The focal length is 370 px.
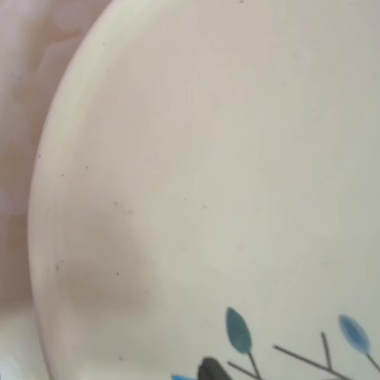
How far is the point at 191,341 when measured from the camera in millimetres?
113

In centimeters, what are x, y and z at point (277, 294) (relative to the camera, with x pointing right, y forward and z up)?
(2.5, 12.8, -3.0)

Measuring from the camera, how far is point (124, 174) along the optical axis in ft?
0.360

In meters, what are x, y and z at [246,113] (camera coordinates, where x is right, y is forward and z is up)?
(0.017, 0.132, 0.024)

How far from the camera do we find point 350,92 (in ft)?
0.478

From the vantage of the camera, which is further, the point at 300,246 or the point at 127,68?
the point at 300,246

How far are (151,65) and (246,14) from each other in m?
0.040

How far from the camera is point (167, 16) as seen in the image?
0.118 metres

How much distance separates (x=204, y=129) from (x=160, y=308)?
5.4 cm

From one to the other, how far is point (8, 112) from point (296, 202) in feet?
0.332

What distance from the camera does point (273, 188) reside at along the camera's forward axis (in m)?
0.134

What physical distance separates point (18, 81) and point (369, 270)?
0.433ft

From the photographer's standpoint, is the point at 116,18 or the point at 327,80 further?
the point at 327,80

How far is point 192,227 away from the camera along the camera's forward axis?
12.0 cm

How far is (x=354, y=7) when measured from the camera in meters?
0.146

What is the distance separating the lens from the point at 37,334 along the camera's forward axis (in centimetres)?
12.3

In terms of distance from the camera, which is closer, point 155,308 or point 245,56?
point 155,308
